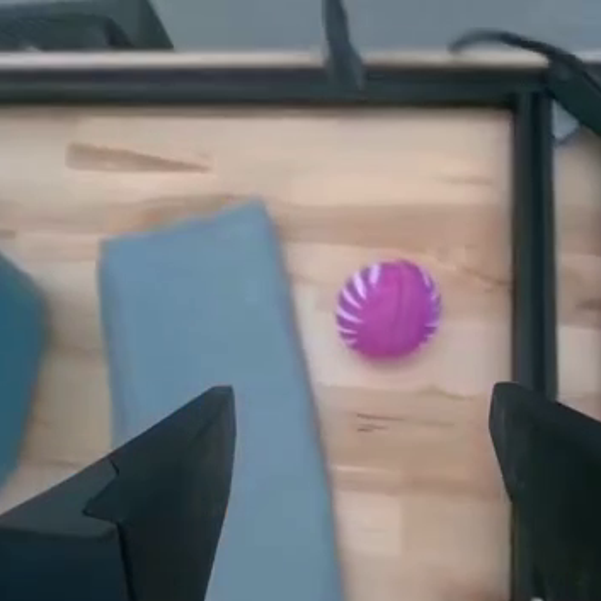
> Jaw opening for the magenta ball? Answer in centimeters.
5.3 cm
